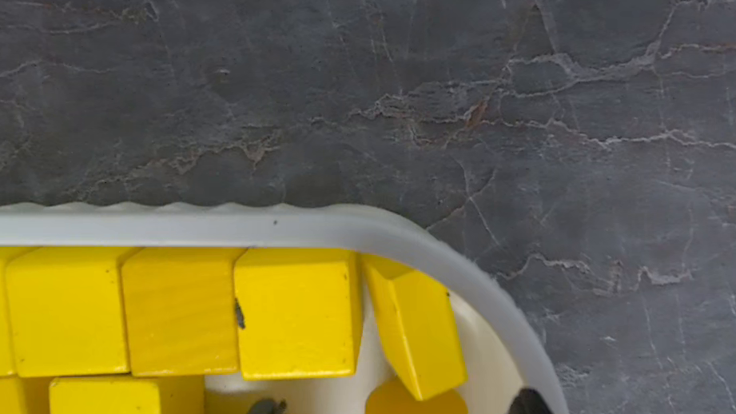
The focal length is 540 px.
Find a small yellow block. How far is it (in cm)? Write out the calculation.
Position in the image: (297, 285)
Endpoints: (241, 314), (361, 310)
Apparent span = √((361 − 241)² + (314 − 310)²) = 120 px
Physical span ≈ 3.2 cm
Distance = focal length × physical span / apparent span = 540 × 3.2 / 120 = 14.4 cm
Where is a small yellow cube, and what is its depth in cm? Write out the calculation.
Position in the image: (62, 282)
Endpoints: (9, 311), (123, 311)
Apparent span = 123 − 9 = 114 px
Physical span ≈ 3.1 cm
Distance = focal length × physical span / apparent span = 540 × 3.1 / 114 = 14.7 cm
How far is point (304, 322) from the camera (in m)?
0.143
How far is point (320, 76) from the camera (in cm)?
16.8
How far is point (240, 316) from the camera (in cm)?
14.4
